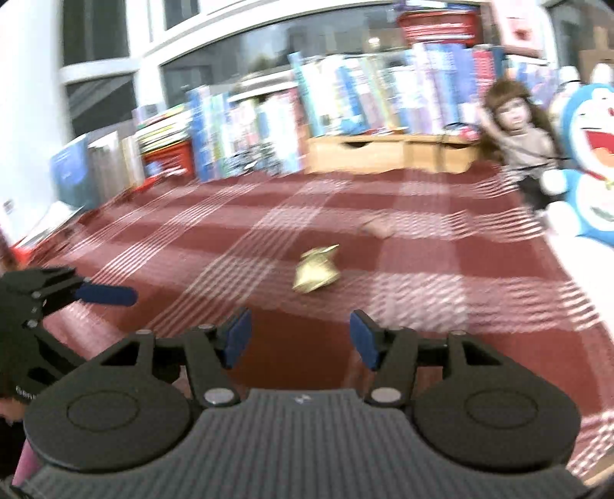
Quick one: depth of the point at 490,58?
44.8 centimeters
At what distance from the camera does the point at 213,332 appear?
9.3 centimeters
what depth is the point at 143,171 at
85.7 centimeters
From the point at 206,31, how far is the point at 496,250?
111.0 centimeters
